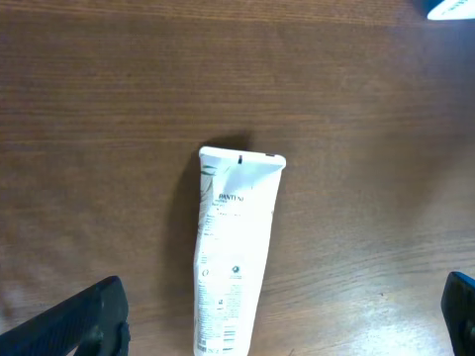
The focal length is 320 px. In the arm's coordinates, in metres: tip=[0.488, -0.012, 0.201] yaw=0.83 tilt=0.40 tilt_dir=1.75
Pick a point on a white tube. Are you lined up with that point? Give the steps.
White tube: pixel (240, 174)
Going straight down, the gripper lands at: (231, 190)
Error right in the picture ≈ 0.008 m
Error up in the picture ≈ 0.013 m
Picture right, in the arm's axes = (cos(yaw), sin(yaw)) = (cos(0.83), sin(0.83)) = (0.675, 0.738)
Picture up, in the arm's axes = (-sin(yaw), cos(yaw)) = (-0.738, 0.675)
Move = error right × picture right + error up × picture up = 0.008 × (0.675, 0.738) + 0.013 × (-0.738, 0.675) = (-0.004, 0.015) m
Goal = tip + move = (0.488, -0.012) + (-0.004, 0.015) = (0.484, 0.003) m
Length of the move = √((-0.004)² + 0.015²) = 0.016 m
Lined up (within 0.02 m)? 0.016 < 0.02, so yes
